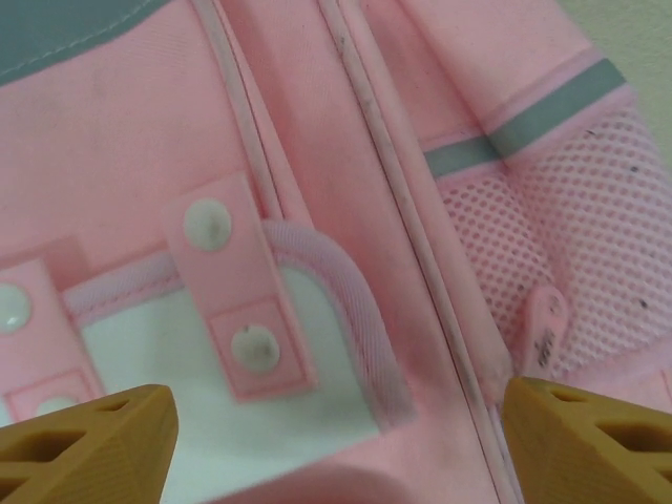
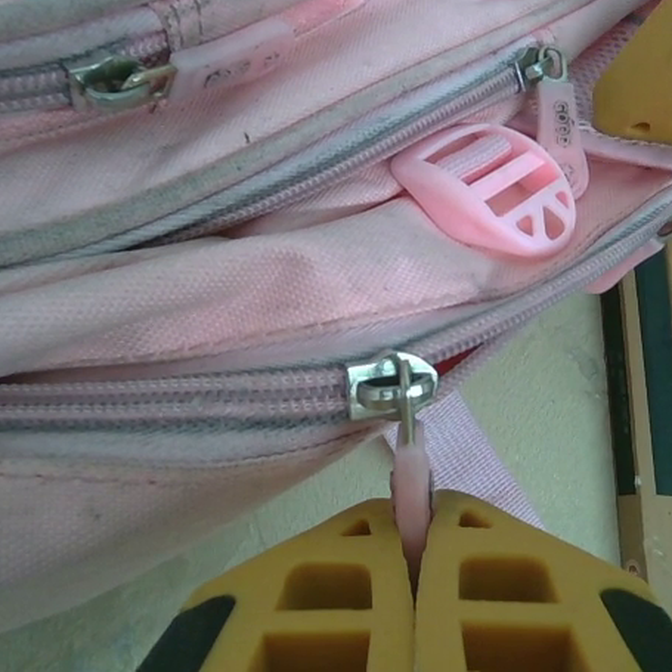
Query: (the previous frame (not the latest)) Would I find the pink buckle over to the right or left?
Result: left
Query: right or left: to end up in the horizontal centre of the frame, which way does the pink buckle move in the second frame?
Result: left
